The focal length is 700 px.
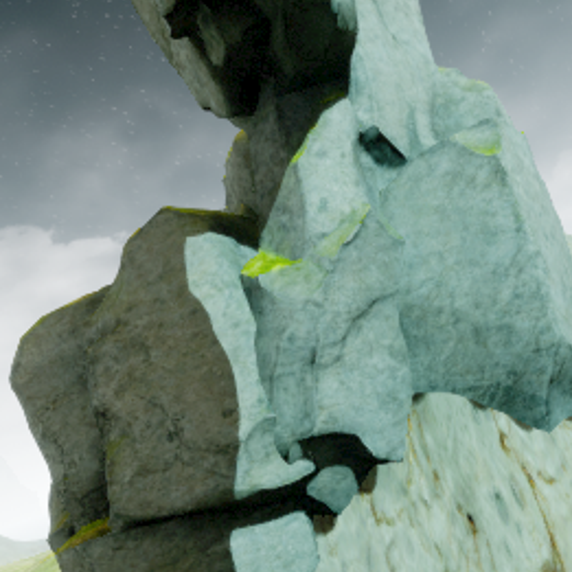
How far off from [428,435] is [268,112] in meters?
7.57

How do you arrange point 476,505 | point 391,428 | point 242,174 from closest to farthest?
point 476,505, point 391,428, point 242,174

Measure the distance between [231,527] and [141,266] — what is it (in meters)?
5.97

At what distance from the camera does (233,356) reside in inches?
570

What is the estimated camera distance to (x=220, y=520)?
1458 centimetres

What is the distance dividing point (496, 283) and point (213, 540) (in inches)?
312

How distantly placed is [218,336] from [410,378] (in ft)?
13.5

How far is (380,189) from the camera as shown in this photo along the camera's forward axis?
15.3 meters

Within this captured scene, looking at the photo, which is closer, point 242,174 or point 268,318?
point 268,318

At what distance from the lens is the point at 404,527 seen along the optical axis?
13976mm

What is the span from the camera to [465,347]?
553 inches

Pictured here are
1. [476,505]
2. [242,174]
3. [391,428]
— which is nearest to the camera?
[476,505]

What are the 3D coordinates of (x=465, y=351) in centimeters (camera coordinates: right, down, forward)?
(372, 139, 1407)

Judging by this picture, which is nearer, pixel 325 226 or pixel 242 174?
pixel 325 226

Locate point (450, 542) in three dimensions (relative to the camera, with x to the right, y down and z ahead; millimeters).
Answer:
(3348, 5222, 13396)

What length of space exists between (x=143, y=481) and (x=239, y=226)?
5988mm

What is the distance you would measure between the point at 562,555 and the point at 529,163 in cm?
810

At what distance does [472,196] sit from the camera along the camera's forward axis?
14074mm

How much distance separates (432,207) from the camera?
569 inches

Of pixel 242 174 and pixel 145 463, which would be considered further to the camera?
pixel 242 174

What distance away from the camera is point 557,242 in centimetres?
1458

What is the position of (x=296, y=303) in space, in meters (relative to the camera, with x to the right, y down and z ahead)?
(0.26, 0.40, 13.58)

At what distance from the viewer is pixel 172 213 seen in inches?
634
